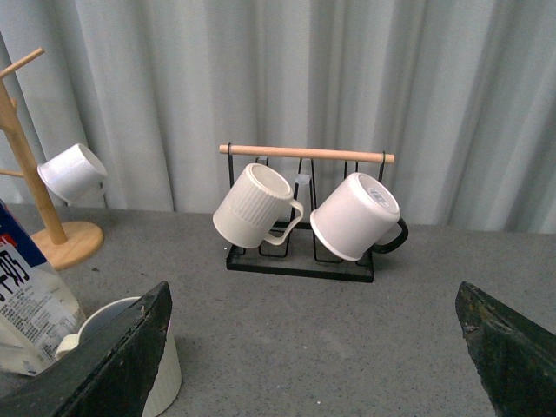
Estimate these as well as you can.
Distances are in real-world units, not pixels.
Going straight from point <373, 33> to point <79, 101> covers 0.51 meters.
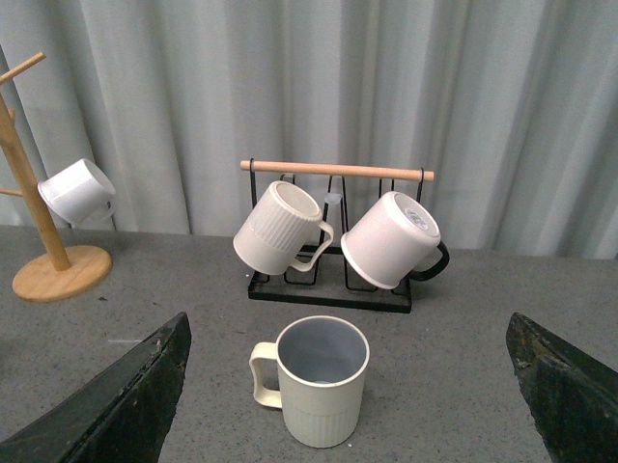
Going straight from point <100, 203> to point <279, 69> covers 0.32 meters.
